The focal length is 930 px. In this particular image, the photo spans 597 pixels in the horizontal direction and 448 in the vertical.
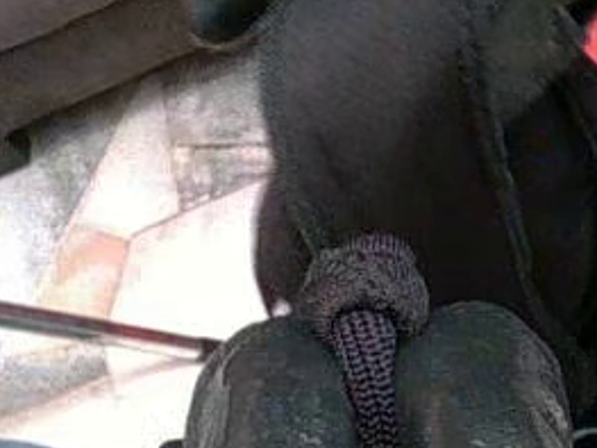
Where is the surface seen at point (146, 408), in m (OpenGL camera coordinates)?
(-0.165, -0.199, -0.969)

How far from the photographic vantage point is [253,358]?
0.079 metres

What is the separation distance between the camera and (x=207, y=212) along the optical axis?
3.551ft

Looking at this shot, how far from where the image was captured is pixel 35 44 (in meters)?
1.071

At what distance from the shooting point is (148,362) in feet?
3.273

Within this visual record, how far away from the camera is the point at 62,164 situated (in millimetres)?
1204

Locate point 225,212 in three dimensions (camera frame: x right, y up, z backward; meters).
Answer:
(-0.086, 0.012, -1.074)

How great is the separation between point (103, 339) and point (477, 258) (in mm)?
814

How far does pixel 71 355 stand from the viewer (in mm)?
1037

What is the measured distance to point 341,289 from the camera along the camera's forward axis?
87 millimetres

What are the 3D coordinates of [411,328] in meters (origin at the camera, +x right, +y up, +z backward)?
(0.011, -0.010, -0.086)

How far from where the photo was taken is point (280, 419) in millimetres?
68

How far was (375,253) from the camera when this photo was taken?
0.306 ft
